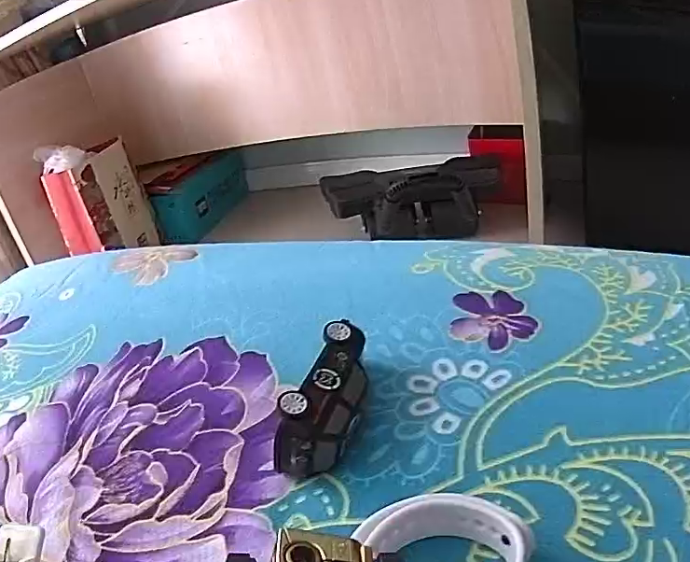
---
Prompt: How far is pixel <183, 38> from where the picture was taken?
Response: 1.40 meters

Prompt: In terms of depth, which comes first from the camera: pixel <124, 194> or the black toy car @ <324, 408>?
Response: the black toy car @ <324, 408>

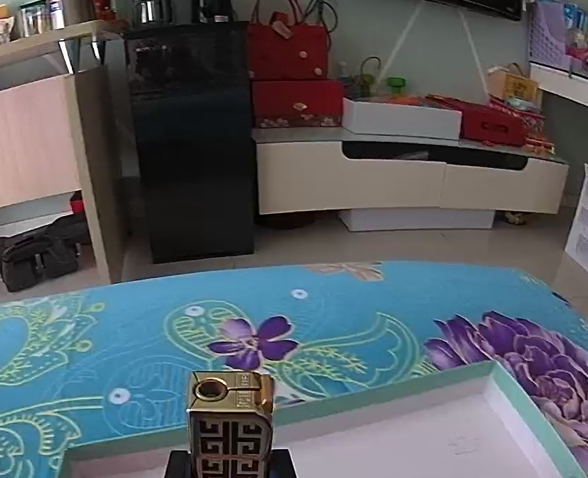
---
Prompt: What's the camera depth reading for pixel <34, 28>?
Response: 0.97 meters

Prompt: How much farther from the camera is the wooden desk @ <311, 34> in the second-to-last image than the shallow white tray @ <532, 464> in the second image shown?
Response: 1.08 meters

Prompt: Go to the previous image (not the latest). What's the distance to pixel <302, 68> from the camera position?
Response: 1.37 meters

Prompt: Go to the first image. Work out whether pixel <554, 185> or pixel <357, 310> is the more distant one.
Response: pixel <554, 185>

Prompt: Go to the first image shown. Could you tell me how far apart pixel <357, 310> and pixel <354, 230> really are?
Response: 1.09 meters

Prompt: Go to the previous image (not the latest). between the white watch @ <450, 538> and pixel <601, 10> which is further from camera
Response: pixel <601, 10>

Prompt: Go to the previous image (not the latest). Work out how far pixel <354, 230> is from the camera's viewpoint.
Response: 1.39 meters

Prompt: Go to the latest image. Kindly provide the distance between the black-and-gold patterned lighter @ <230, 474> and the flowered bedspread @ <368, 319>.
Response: 0.27 meters

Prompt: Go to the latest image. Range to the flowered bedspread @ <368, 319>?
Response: 0.35 meters

